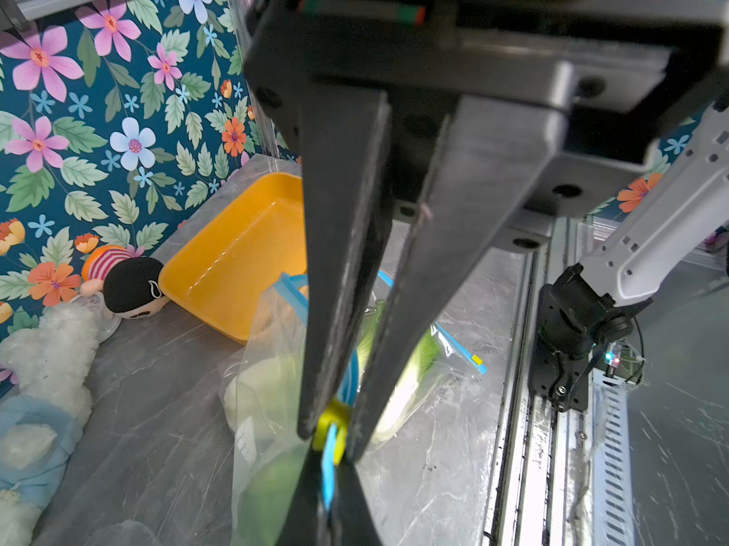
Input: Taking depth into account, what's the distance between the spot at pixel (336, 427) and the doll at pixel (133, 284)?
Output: 20.8 inches
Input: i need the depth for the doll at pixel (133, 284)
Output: 18.2 inches
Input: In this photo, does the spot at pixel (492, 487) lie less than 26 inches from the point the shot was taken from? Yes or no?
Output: Yes
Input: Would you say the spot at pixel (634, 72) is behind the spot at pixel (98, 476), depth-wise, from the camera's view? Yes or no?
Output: No
